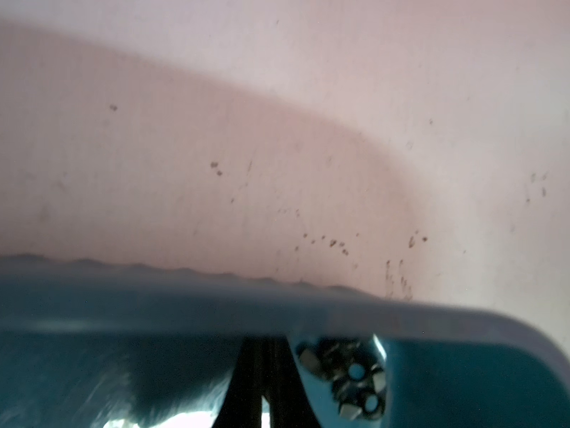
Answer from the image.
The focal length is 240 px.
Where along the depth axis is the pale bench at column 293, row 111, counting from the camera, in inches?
That's 4.2 inches.
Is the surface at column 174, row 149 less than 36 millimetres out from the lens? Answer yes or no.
No.
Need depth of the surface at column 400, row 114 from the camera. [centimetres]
About 12.9 centimetres.
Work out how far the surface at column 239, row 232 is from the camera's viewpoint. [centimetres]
Estimated at 9.7 centimetres.
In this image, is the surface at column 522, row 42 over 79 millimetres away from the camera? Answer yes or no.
Yes.
